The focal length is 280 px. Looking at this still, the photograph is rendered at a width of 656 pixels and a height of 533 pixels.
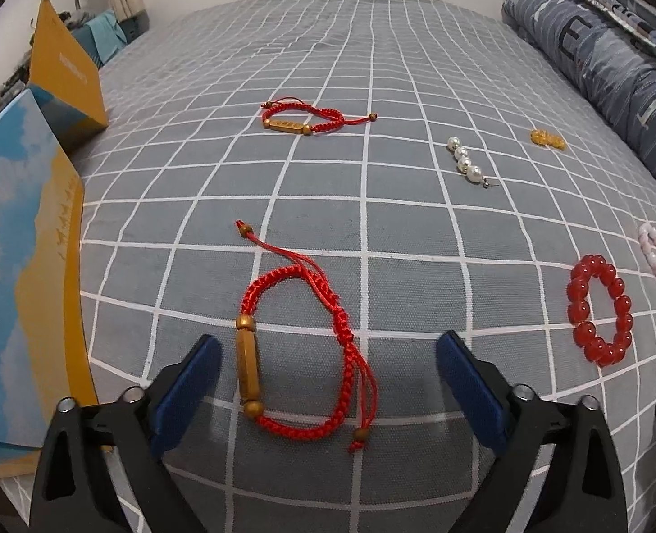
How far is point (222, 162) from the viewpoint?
6.88 inches

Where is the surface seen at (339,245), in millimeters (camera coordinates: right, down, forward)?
(6, -10, 133)

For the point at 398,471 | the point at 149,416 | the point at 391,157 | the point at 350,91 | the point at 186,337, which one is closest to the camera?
the point at 149,416

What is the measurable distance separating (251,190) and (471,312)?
136 millimetres

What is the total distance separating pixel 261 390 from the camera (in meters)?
0.10

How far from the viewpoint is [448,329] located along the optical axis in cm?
11.1

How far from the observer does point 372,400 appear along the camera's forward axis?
0.321 feet

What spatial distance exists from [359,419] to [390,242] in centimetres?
8.3

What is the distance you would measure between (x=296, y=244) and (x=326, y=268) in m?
0.02

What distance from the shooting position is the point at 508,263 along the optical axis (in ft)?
0.41

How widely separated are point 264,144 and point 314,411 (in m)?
0.17

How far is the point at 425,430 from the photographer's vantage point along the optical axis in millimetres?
90

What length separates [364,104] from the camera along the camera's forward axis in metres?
0.22

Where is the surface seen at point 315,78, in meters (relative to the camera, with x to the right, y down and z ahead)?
(-0.015, -0.219, 0.269)

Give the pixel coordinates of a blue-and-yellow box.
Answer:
[19, 283]

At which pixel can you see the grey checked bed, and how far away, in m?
(375, 102), 0.225 m

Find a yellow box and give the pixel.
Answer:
[66, 80]

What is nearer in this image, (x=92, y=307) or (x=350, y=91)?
(x=92, y=307)

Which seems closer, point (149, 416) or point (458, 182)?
point (149, 416)

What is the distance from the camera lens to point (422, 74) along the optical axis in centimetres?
29.0
